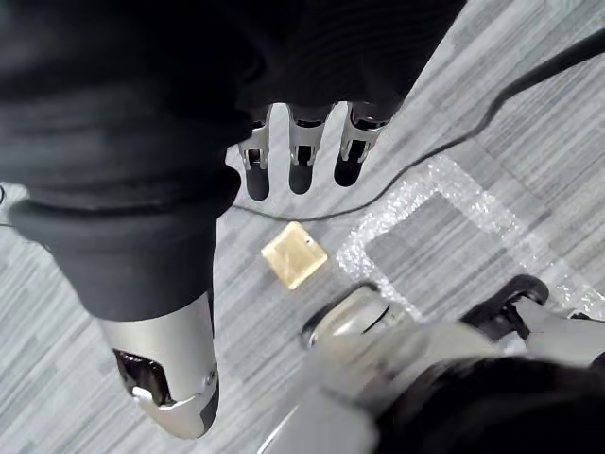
Depth to the point at (460, 180), please. Answer: Around 55 cm.
Depth to the point at (293, 234), please. Answer: Around 61 cm.
Depth to the point at (448, 187), please. Answer: Around 55 cm.
Depth to the point at (565, 31), please. Answer: Around 53 cm.
Depth to the point at (37, 345), please. Answer: Around 75 cm.
Depth to the point at (431, 354), please. Answer: Around 19 cm.
the camera and the point at (335, 249) more than 30 cm apart? Answer: Yes
